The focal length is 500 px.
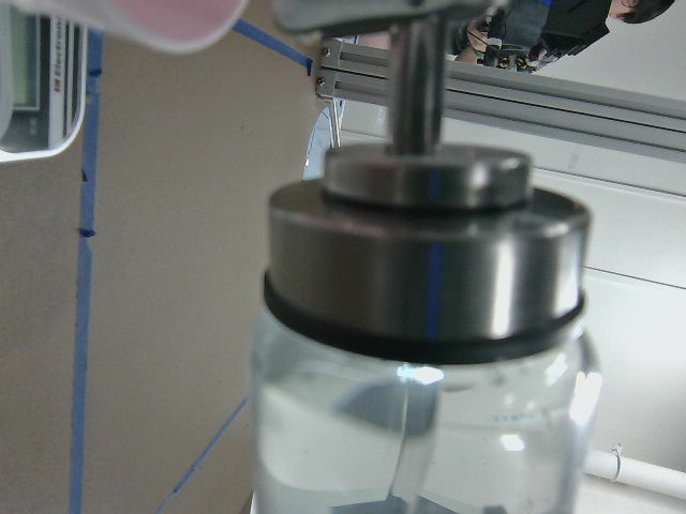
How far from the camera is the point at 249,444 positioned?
67.5 cm

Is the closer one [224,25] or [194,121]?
[224,25]

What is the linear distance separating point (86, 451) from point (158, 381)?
7.6 cm

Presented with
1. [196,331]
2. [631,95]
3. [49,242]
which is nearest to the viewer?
[49,242]

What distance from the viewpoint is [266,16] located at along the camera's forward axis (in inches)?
15.94

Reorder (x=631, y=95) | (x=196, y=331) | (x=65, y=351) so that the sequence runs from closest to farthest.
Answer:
(x=65, y=351) → (x=196, y=331) → (x=631, y=95)

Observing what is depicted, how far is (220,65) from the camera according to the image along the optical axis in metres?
0.348

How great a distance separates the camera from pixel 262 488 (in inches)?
10.49

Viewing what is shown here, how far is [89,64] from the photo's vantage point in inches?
8.82

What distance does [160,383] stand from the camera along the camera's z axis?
369 mm

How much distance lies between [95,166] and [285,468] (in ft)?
0.590

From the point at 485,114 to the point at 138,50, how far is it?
39.3 centimetres

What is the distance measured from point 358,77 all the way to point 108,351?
0.405 meters

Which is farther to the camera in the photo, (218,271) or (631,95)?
(631,95)

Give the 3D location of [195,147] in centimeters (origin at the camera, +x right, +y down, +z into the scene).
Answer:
(-10.2, -7.4, 34.0)

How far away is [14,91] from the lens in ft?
0.538

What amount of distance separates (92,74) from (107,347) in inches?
6.00

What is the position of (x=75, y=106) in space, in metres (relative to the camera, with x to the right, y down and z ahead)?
(-0.104, -0.058, 0.192)

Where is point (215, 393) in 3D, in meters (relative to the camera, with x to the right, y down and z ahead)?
(-0.128, 0.138, 0.495)

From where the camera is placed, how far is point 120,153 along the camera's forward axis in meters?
0.262

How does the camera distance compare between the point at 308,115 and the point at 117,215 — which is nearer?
the point at 117,215

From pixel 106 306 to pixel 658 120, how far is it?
0.541m

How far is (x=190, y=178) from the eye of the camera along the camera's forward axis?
13.52 inches
